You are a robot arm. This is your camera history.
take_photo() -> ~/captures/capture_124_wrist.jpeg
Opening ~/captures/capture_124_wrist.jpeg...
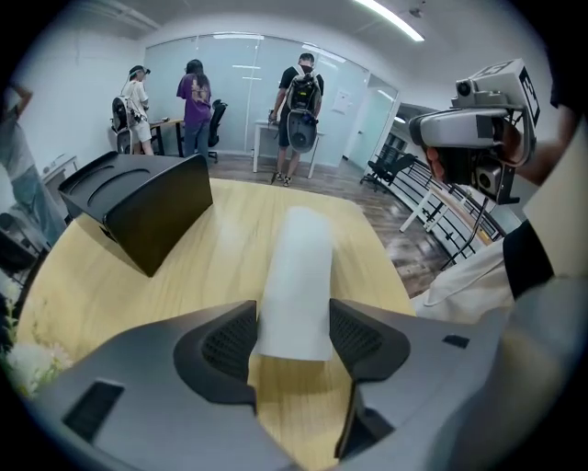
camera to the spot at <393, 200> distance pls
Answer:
About 2.67 metres.
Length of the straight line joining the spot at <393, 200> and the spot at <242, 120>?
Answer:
About 3.70 metres.
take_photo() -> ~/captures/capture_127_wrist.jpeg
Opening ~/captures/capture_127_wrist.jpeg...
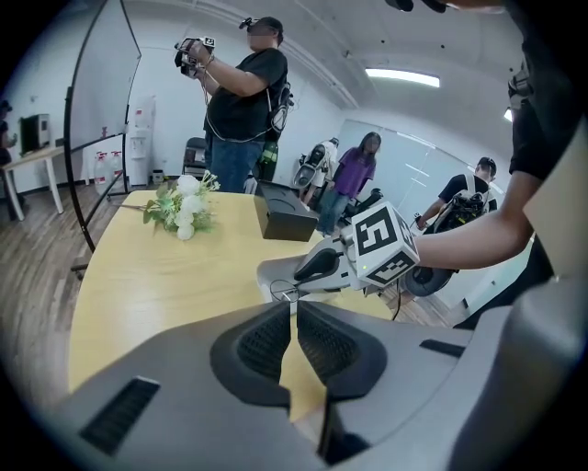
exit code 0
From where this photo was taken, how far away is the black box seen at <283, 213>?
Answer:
About 0.34 metres.
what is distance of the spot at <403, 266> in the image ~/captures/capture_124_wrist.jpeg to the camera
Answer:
About 1.31 metres.
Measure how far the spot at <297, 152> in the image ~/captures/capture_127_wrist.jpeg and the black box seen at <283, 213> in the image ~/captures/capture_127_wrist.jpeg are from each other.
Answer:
About 3.84 metres.
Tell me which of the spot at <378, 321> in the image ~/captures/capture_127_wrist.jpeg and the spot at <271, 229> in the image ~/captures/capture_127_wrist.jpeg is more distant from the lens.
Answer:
The spot at <271, 229> in the image ~/captures/capture_127_wrist.jpeg.
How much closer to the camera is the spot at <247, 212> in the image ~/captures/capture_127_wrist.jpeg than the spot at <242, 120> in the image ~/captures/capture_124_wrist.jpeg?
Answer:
1.96 metres.
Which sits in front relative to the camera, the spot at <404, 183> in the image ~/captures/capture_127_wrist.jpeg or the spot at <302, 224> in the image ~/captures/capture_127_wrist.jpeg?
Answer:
The spot at <302, 224> in the image ~/captures/capture_127_wrist.jpeg.
